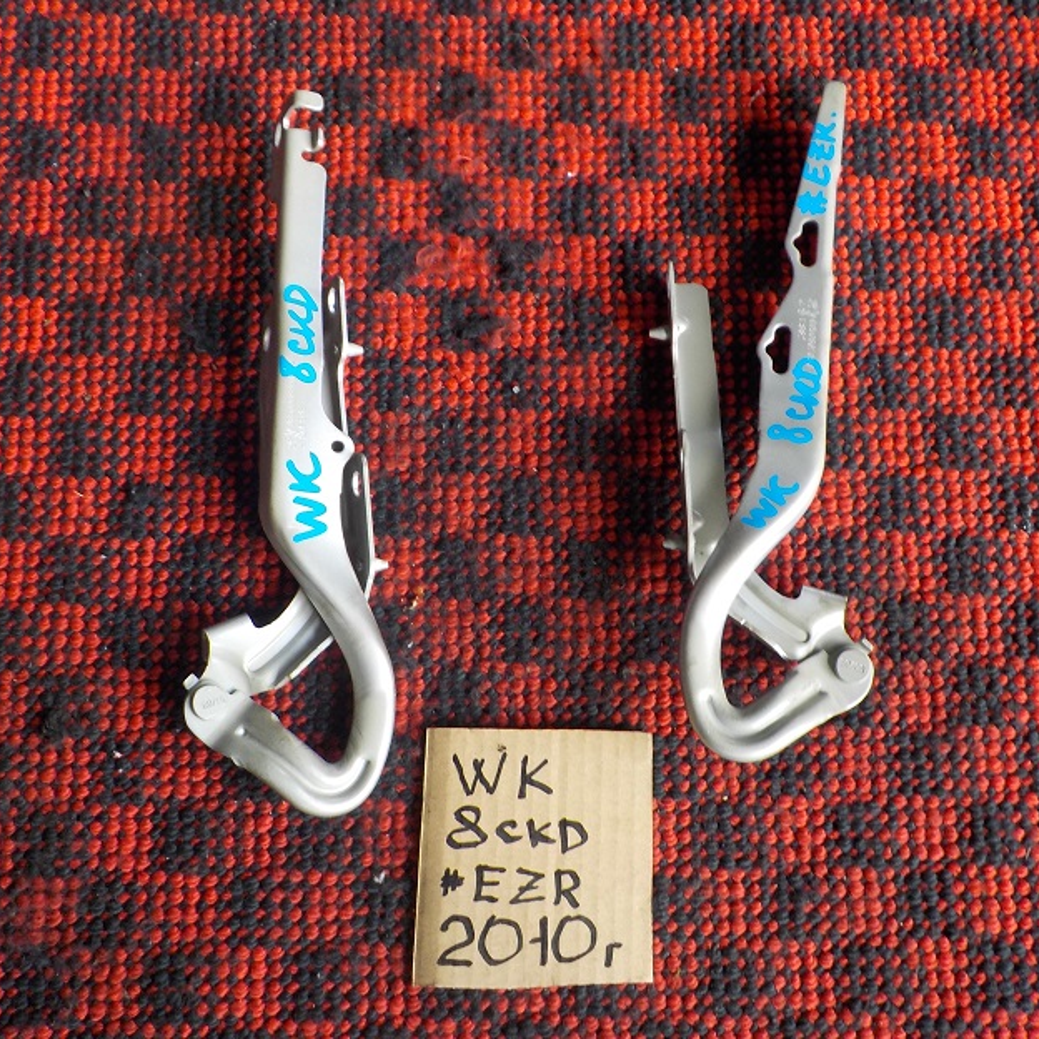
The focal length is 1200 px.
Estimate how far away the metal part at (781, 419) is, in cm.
58.0
